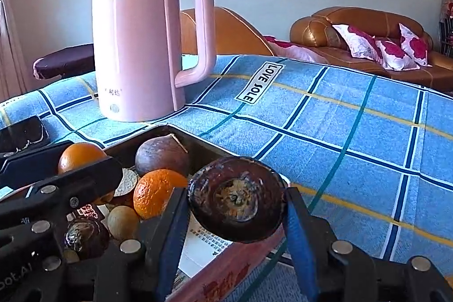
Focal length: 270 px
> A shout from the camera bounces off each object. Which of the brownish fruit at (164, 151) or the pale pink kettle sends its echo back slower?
The pale pink kettle.
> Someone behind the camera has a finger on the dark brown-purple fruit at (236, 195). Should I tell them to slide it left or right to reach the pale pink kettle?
Left.
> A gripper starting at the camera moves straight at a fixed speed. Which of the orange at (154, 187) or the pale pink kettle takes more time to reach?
The pale pink kettle.
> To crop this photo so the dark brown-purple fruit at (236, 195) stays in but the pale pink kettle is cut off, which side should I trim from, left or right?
Left.
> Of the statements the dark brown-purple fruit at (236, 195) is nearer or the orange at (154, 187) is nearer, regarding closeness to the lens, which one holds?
The dark brown-purple fruit is nearer.
